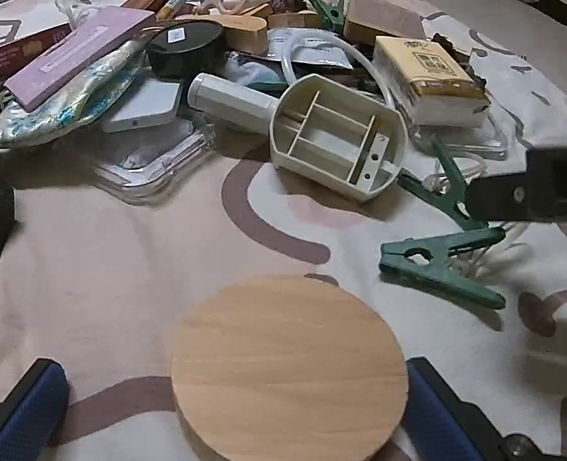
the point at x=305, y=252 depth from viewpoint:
15 cm
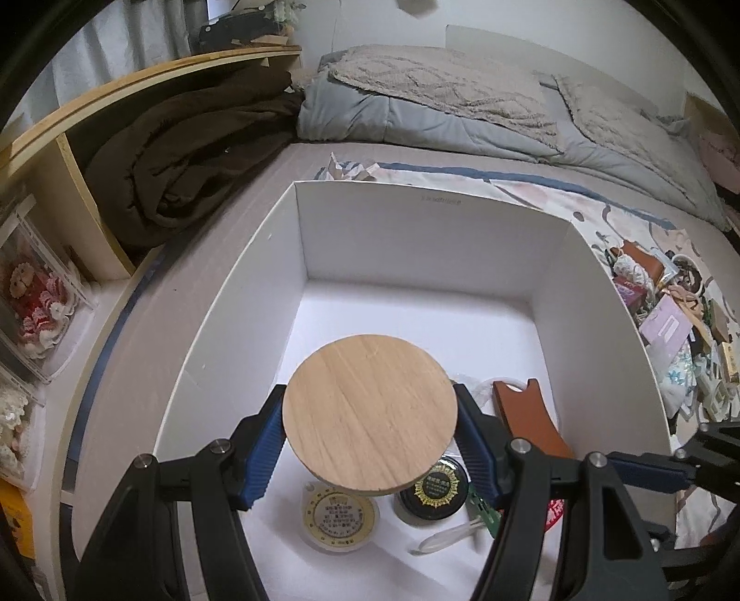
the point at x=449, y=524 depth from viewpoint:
16 cm
